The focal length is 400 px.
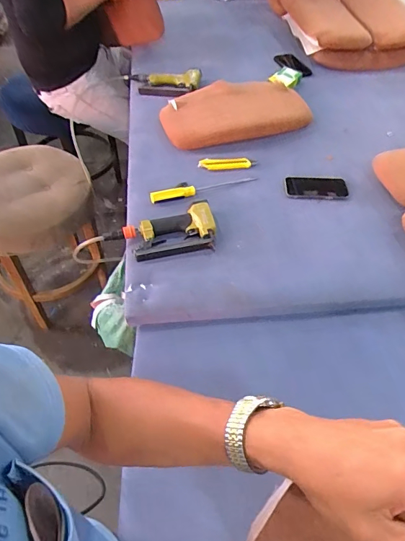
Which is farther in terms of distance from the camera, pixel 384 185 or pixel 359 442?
pixel 384 185

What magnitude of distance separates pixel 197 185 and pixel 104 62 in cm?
122.3

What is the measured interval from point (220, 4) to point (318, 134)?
3.819 ft

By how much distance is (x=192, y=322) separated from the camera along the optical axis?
0.866m

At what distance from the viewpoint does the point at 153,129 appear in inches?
48.79

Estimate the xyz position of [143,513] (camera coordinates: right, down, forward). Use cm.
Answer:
(-9.6, 39.4, 65.4)

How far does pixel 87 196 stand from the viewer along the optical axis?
1.459 m

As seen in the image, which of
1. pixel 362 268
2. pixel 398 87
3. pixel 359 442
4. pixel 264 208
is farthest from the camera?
pixel 398 87

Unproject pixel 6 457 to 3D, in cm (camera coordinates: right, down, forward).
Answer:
(-13.3, 12.7, 27.4)

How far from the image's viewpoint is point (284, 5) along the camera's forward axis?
1692 millimetres

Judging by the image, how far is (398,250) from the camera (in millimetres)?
943

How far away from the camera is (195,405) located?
352 millimetres

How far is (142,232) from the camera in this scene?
37.72 inches

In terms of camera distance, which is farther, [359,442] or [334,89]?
[334,89]

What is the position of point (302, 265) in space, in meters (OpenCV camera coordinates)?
(0.227, -0.012, 0.918)

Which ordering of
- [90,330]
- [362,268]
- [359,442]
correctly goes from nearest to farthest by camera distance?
1. [359,442]
2. [362,268]
3. [90,330]

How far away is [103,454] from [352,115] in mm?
1332

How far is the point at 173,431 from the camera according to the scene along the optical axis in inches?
13.75

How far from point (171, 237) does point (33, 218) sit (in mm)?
666

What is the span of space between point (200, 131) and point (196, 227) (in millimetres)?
384

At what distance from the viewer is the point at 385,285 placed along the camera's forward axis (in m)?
0.891

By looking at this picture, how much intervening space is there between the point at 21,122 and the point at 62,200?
29.89 inches

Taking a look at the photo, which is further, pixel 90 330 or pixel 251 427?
pixel 90 330
